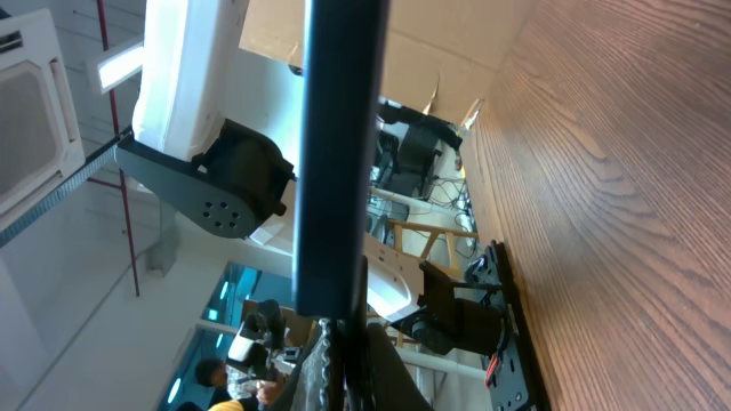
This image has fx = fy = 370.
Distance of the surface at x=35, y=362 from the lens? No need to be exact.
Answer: 315 centimeters
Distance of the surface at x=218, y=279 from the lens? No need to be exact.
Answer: 486 centimeters
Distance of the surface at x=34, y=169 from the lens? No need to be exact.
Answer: 229 centimeters
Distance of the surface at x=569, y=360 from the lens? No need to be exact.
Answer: 37 centimeters
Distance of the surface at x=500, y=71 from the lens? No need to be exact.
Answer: 76 centimeters
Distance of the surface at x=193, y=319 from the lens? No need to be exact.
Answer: 446 centimeters
